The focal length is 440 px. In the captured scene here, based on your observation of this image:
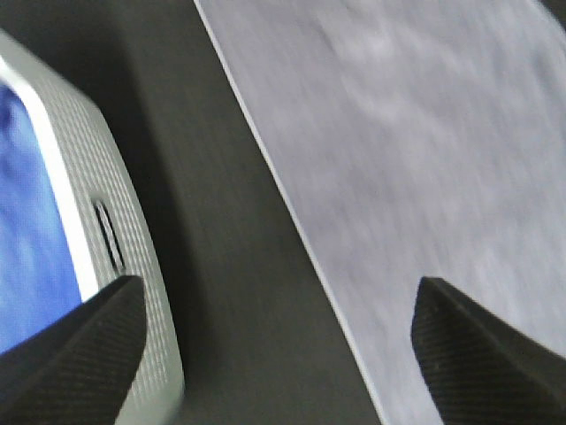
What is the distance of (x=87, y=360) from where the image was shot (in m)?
0.09

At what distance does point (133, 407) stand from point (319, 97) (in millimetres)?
305

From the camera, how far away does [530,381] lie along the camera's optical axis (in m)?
0.07

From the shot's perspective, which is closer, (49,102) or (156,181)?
(49,102)

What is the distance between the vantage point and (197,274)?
16.33 inches

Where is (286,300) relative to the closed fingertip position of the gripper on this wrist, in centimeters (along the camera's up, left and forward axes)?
(-6.8, -0.5, 28.5)

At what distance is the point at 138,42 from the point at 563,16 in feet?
1.38

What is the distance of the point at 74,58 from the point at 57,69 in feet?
0.07

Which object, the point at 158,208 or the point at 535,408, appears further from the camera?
the point at 158,208

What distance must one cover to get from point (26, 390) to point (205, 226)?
1.169ft

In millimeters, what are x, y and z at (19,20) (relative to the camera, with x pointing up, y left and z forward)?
(182, 276, 465)

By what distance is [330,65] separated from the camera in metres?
0.43

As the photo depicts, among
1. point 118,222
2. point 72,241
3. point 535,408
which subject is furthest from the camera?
point 118,222

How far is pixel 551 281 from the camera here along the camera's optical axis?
391mm

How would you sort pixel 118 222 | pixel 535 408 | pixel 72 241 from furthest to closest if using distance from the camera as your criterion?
pixel 118 222 → pixel 72 241 → pixel 535 408

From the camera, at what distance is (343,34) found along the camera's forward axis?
43.8cm

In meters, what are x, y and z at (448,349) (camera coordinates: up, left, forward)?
(-0.036, -0.038, 0.101)

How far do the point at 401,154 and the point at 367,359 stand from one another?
191mm

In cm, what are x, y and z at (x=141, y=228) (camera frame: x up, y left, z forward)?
(-3.1, 12.3, 38.3)

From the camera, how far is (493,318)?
9.6cm

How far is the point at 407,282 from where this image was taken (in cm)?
40.0

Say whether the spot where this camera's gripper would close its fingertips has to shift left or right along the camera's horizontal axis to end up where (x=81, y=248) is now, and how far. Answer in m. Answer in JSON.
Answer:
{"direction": "left", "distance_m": 0.123}

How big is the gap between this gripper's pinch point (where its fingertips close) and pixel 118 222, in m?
0.25

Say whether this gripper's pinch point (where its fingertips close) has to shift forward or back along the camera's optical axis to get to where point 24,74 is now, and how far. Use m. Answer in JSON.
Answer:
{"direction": "forward", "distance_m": 0.175}

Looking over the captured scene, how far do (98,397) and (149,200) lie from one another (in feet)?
1.15

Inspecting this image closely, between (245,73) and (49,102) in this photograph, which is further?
(245,73)

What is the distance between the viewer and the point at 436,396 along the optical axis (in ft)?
0.35
